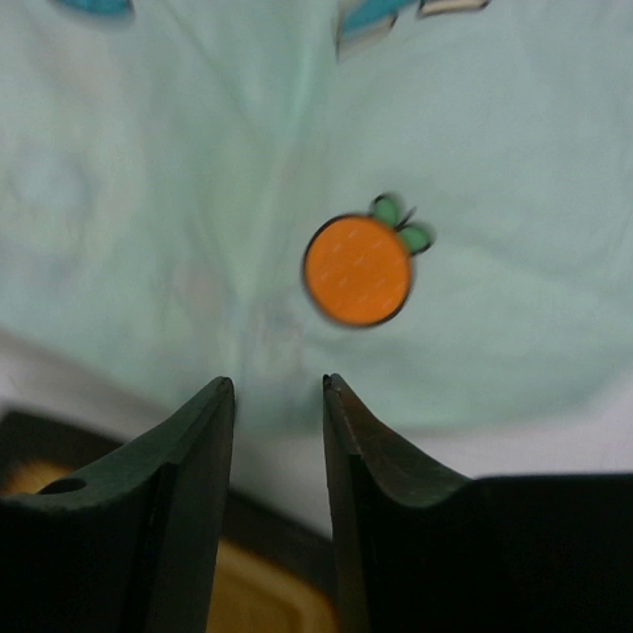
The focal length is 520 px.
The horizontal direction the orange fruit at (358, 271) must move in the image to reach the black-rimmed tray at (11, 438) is left.
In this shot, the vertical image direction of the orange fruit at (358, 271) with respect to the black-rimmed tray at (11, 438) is up.
